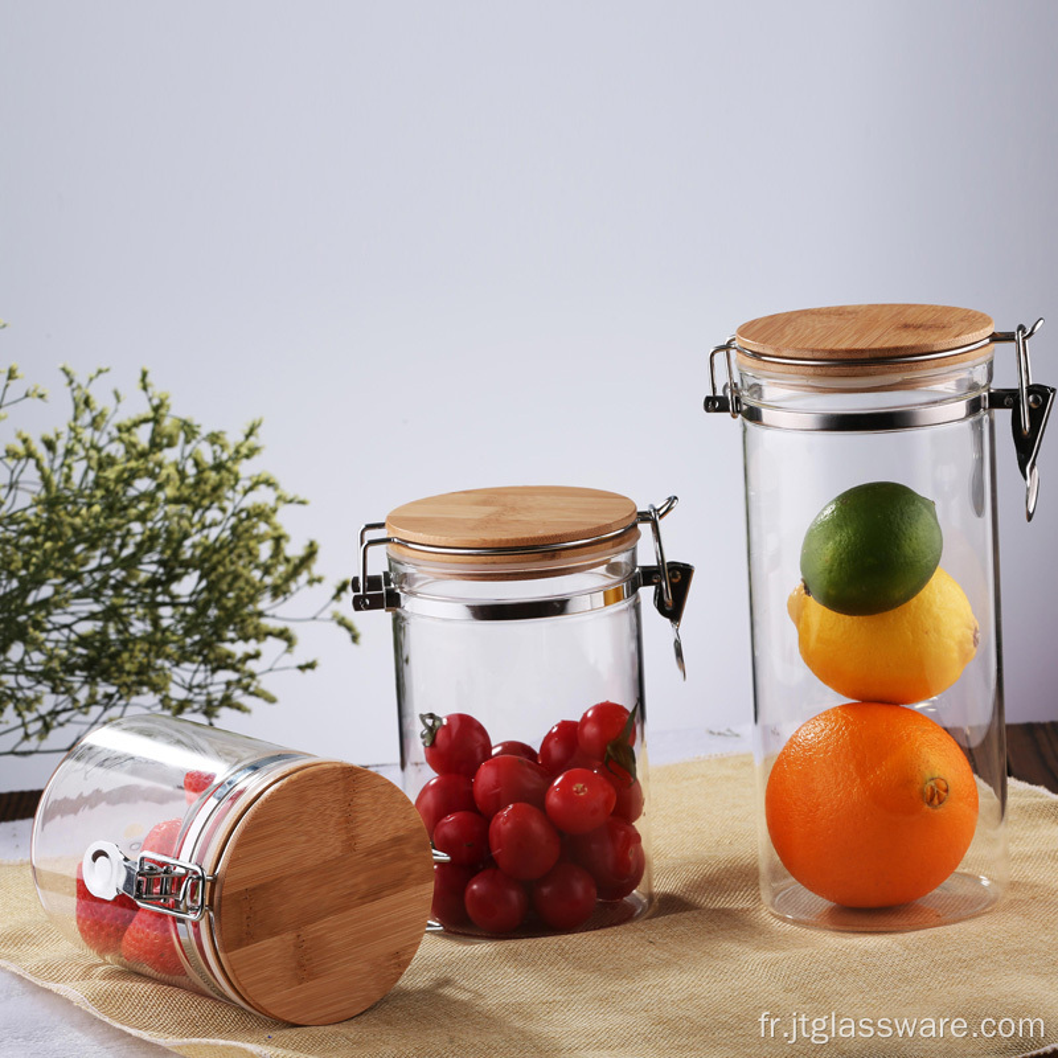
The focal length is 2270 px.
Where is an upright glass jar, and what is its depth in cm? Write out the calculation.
Pixel: (524, 697)
Edges: (508, 491), (544, 931)
Span in pixels = sqrt((544 - 508)**2 + (931 - 491)**2) = 441 px
True span ~ 17.1 cm
Depth = focal length * true span / span in pixels = 2270 * 17.1 / 441 = 88.0 cm
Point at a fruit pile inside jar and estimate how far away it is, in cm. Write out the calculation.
Pixel: (876, 743)
Edges: (868, 906), (884, 482)
Span in pixels = sqrt((884 - 868)**2 + (906 - 482)**2) = 424 px
True span ~ 16.1 cm
Depth = focal length * true span / span in pixels = 2270 * 16.1 / 424 = 86.2 cm
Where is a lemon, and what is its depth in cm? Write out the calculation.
Pixel: (889, 644)
Edges: (800, 650), (977, 638)
Span in pixels = sqrt((977 - 800)**2 + (650 - 638)**2) = 177 px
True span ~ 6.8 cm
Depth = focal length * true span / span in pixels = 2270 * 6.8 / 177 = 87.2 cm
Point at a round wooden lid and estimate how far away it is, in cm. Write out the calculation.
Pixel: (323, 893)
Edges: (283, 1020), (363, 769)
Span in pixels = sqrt((363 - 283)**2 + (1020 - 769)**2) = 263 px
True span ~ 9.2 cm
Depth = focal length * true span / span in pixels = 2270 * 9.2 / 263 = 79.4 cm
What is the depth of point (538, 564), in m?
0.851
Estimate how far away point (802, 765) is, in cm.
86.8
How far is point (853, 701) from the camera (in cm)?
88.3
